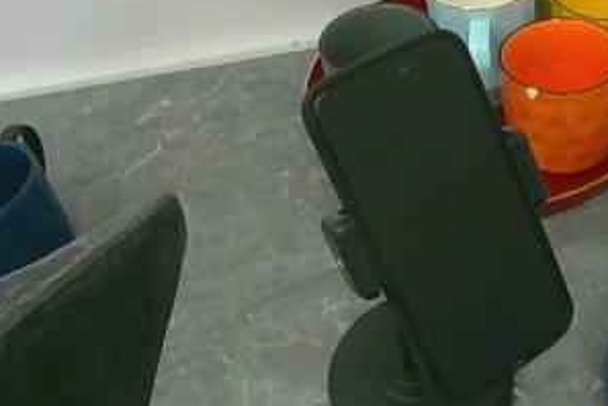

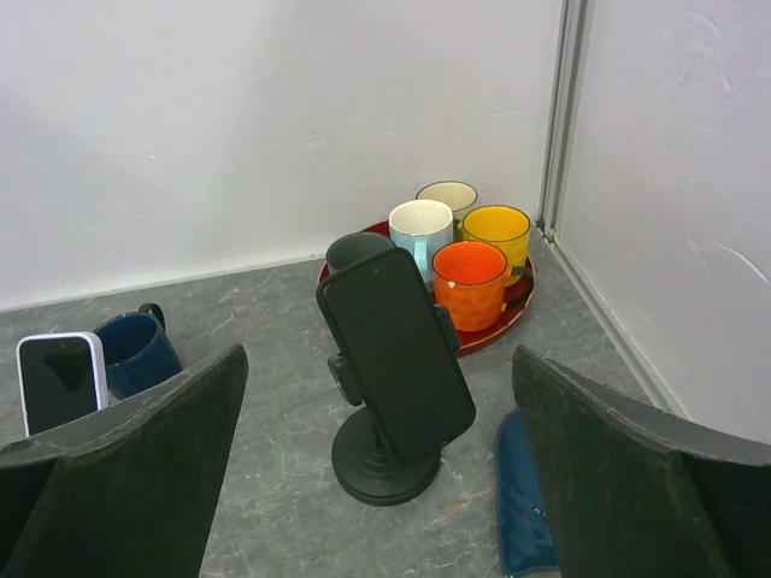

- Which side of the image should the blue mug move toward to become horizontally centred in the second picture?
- Right.
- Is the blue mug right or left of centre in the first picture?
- Left.
